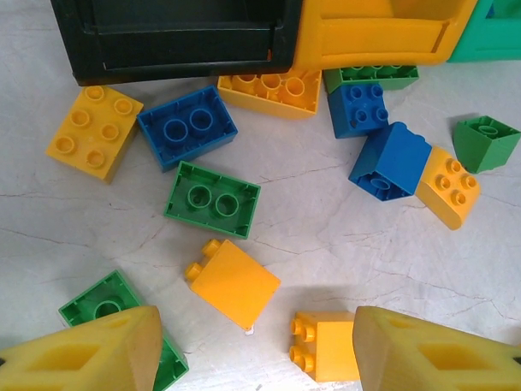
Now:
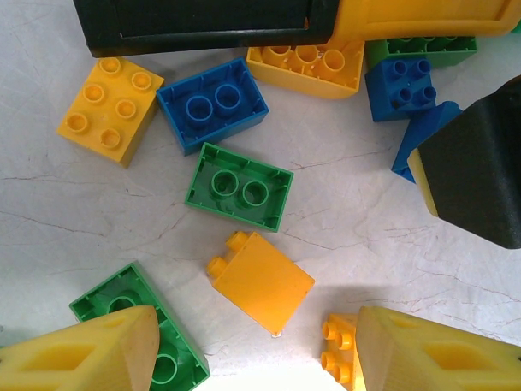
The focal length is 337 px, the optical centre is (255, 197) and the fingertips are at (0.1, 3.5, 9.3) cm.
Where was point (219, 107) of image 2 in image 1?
[193, 129]
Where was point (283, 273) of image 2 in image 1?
[253, 276]
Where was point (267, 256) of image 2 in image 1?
[238, 261]
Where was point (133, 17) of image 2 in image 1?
[116, 52]
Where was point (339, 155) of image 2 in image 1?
[302, 169]
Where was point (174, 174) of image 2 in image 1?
[153, 189]
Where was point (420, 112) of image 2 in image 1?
[375, 130]
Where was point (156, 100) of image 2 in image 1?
[137, 123]
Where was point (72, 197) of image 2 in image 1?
[58, 211]
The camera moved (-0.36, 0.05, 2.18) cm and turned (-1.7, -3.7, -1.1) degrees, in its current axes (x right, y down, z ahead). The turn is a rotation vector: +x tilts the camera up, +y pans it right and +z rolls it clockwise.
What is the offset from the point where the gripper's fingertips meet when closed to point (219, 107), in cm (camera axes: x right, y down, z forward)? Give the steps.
Same point in image 1: (193, 129)
Lens distortion: small
Corrected for the turn = (193, 129) rotated by (1.7, 3.7, 1.1) degrees = (216, 118)
Disparity in y = 118 - 107 = 11 px
Pixels from centre = 118 - 197 = -79 px
Depth = (focal length * move down - pixels from centre * move ahead) / disparity = (337 * 0.05 - (-79) * 2.18) / 11 = (16.85 - (-172.22)) / 11 = 189.07 / 11 = 17.2 cm
Right of the camera = (x - centre x) * depth / focal length = (219 - 255) * 17.2 / 337 = -1.8 cm
Down from the camera = (y - centre y) * depth / focal length = (107 - 197) * 17.2 / 337 = -4.6 cm
Offset = (right, down, depth) - fingertips = (-1.8, -4.6, 17.2) - (0.1, 3.5, 9.3) = (-1.9, -8.1, 7.9) cm
Between the fingers? no
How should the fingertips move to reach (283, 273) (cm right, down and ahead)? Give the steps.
Same point in image 1: (253, 276)
Lens distortion: small, but the point shifts too little to triangulate reliably
Depth by eye: about 15.7 cm
Right of the camera = (x - centre x) * depth / focal length = (283 - 255) * 15.7 / 337 = 1.3 cm
Down from the camera = (y - centre y) * depth / focal length = (273 - 197) * 15.7 / 337 = 3.5 cm
Offset = (right, down, depth) - fingertips = (1.3, 3.5, 15.7) - (0.1, 3.5, 9.3) = (1.2, 0.0, 6.4) cm
Between the fingers? no
